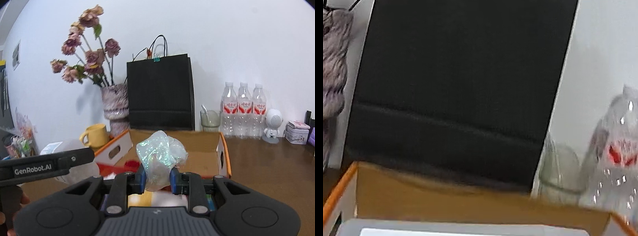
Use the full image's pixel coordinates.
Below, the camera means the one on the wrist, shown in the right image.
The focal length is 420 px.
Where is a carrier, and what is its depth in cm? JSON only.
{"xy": [460, 77], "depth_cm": 52.0}
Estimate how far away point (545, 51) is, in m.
0.503
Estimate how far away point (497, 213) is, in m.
0.498
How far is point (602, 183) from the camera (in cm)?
63.0
